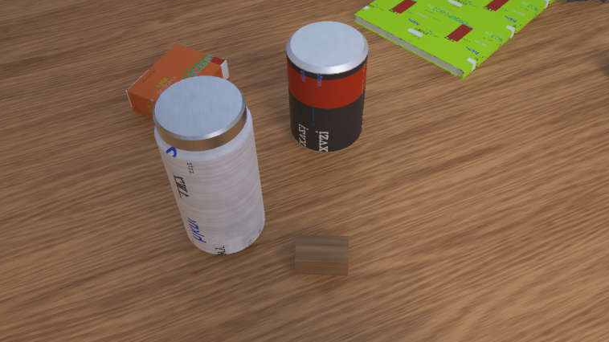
Input: Is the can @ x=326, y=85 more than 80cm from where the picture was taken? Return a boolean.
Output: false
Input: What distance separates the jar @ x=211, y=162 from the spot at x=370, y=95 (centimeters)?
Output: approximately 27.3cm
Input: Along the viewing direction, how far away is the spot at x=254, y=188 (centimeters)?
Output: approximately 43.7cm
Input: Work out how far the spot at x=370, y=95 is from the camera's viewpoint. In centimeters, please.
Output: approximately 60.5cm
Input: how far the can @ x=326, y=85 from the spot at x=366, y=21
In centimeters, please.
Output: approximately 23.1cm
Input: Of the jar @ x=211, y=162 and the spot at x=402, y=22, which lies nearer to the camera?
Output: the jar @ x=211, y=162
